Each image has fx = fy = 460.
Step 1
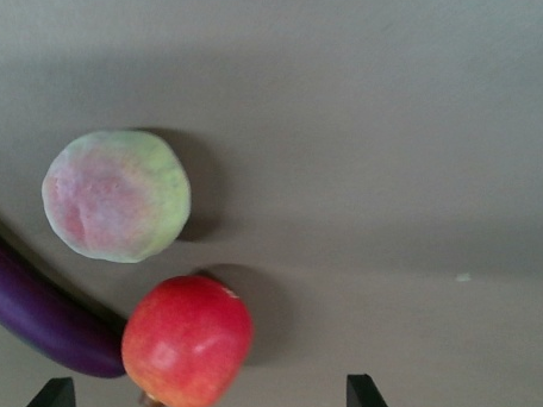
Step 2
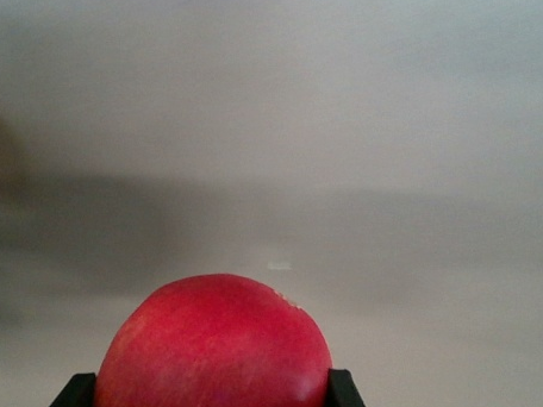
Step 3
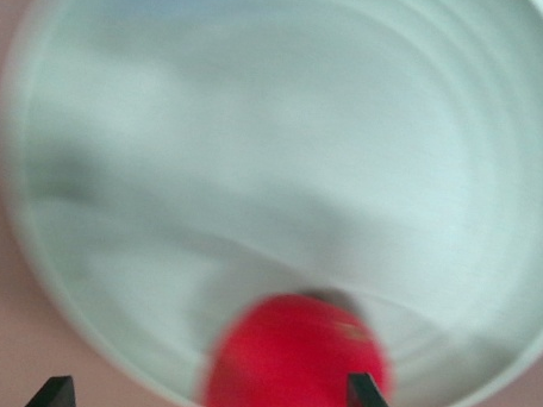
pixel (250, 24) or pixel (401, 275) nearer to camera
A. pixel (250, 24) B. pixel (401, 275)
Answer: A.
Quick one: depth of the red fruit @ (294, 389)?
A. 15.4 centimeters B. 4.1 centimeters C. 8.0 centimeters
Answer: A.
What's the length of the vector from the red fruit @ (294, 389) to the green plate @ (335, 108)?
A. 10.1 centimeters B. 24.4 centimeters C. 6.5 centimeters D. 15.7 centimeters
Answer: A.
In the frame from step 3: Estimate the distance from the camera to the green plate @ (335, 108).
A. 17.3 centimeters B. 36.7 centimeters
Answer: A.
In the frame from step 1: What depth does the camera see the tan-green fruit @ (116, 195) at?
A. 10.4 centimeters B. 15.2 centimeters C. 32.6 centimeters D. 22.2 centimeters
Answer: D.
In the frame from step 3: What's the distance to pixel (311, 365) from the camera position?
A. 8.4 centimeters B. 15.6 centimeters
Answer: B.
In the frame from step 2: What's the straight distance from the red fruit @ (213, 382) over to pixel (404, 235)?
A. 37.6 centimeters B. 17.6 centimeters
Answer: B.
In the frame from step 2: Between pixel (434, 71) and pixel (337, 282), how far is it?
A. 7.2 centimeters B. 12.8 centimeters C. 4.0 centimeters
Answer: B.
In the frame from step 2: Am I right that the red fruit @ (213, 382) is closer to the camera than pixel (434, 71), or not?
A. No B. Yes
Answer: B.
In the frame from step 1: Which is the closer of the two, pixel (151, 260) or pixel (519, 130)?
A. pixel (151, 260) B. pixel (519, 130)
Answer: B.
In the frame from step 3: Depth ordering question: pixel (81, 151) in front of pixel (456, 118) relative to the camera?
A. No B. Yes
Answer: A.
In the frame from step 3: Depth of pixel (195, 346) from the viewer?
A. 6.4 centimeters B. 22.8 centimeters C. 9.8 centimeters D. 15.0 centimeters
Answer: B.
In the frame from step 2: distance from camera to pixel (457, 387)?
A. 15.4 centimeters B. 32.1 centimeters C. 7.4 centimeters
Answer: B.
